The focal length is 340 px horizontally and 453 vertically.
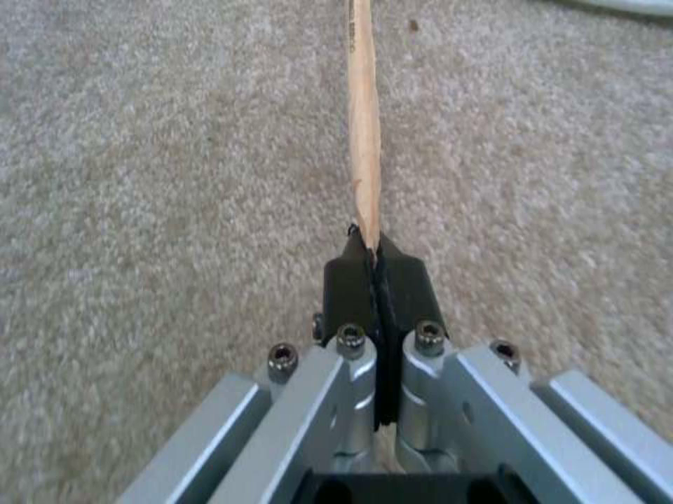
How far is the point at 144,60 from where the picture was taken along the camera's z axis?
0.219 m

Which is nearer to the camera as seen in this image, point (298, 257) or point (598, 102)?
point (298, 257)

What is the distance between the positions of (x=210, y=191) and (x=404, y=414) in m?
0.123

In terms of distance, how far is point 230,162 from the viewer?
17.7cm

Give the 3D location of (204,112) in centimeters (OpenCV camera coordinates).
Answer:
(-7.7, -6.0, 19.6)

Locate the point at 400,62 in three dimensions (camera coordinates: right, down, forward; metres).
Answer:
(0.041, -0.092, 0.221)

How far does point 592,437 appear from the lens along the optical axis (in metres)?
0.067

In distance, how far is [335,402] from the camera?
7.9cm

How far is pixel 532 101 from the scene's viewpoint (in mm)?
206

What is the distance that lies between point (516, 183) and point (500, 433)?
0.435 ft

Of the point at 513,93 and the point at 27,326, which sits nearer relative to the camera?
the point at 27,326

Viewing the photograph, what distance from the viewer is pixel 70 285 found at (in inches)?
5.60

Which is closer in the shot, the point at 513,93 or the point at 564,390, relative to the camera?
the point at 564,390

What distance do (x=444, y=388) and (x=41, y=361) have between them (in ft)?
0.472

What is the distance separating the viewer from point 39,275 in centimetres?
14.4

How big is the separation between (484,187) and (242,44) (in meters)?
0.171

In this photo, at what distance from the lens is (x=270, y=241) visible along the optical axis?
0.154 m

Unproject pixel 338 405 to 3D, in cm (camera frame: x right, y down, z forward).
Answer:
(0.0, 2.7, 8.0)

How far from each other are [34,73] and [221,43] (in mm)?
114

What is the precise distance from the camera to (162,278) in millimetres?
144

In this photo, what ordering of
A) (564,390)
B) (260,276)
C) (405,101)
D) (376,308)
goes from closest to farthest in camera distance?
(564,390) < (376,308) < (260,276) < (405,101)

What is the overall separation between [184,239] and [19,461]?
0.079 metres

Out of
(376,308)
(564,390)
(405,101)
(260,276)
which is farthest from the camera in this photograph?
(405,101)
